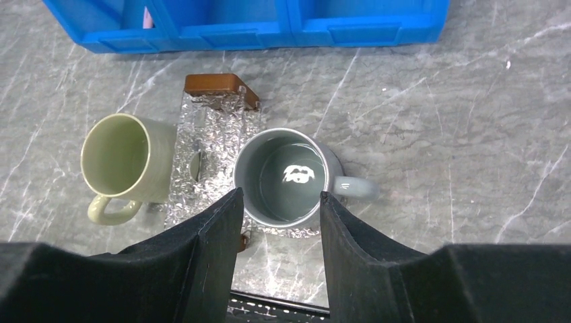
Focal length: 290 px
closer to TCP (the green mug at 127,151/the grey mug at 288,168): The grey mug.
